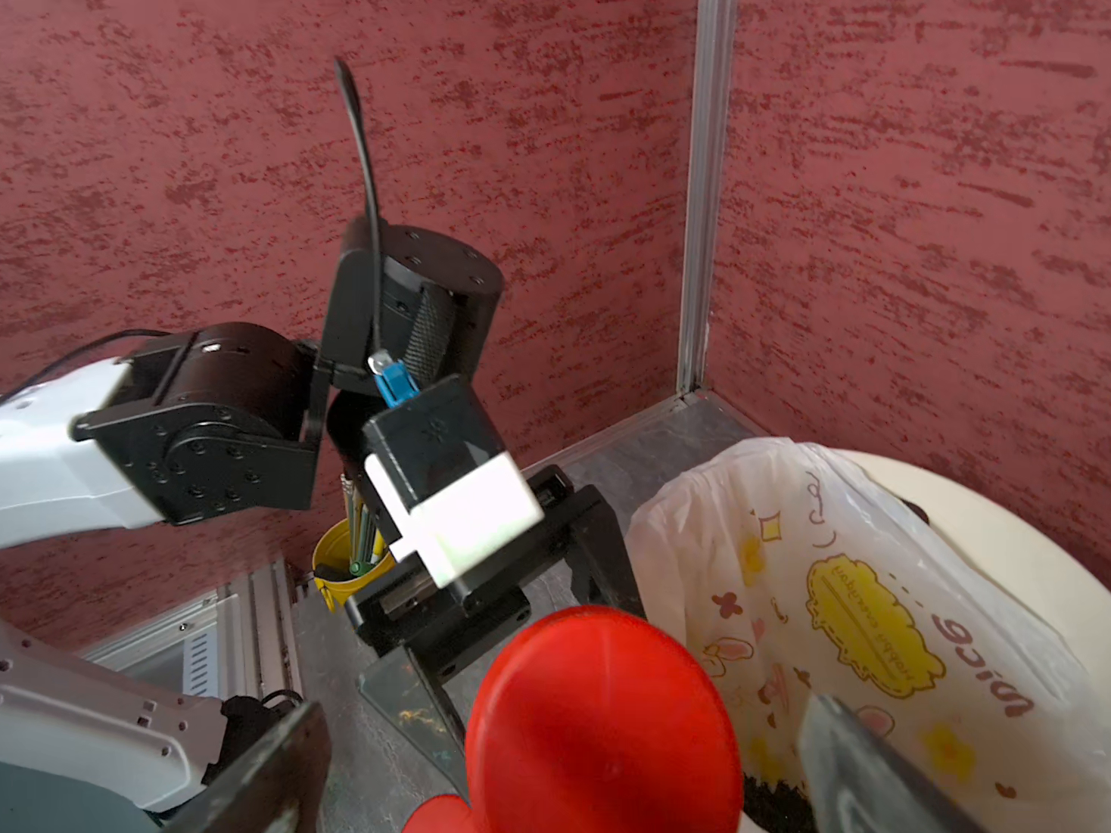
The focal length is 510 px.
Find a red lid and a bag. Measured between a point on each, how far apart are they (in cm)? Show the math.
Red lid: at (602, 742), depth ~ 11.3 cm
Bag: at (814, 594), depth ~ 38.7 cm
Offset in the image plane ~ 18.9 cm
Depth offset = 38.7 - 11.3 = 27.4 cm
Straight-line distance = sqrt(offset in the image plane**2 + depth offset**2) = sqrt(18.9**2 + 27.4**2) = 33.3 cm
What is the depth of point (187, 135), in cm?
44.9
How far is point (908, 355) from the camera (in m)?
0.574
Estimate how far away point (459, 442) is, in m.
0.135
